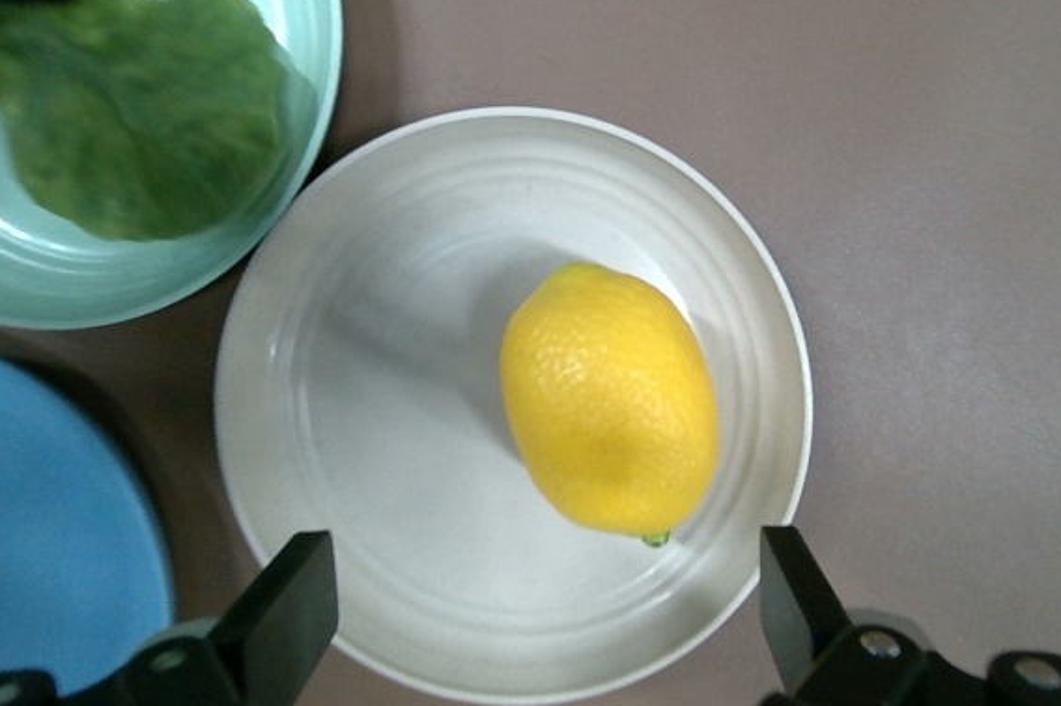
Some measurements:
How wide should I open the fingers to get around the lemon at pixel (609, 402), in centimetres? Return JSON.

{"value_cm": 6.1}

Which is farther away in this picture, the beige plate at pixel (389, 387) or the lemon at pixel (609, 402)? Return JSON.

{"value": "beige plate"}

